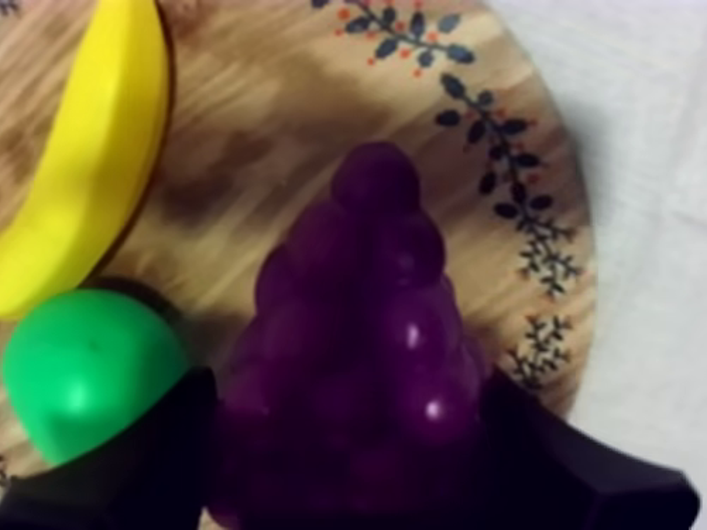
### I want to know how far the point at (86, 374) is from the camera.
0.146 m

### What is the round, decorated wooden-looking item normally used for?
Serving or holding food.

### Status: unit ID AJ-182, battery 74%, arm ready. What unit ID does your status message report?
AJ-182

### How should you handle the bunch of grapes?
Grip it gently but firmly from both sides, because its bumpy, shiny surface could slip.

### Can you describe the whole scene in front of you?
I see a round, wood-patterned board or plate decorated with dark leaves and red berries, resting on a pale cloth. On it are a yellow banana and a shiny green rounded object that look like toy fruit. A bunch of purple grapes is between my dark gripper fingers, in front of the board.

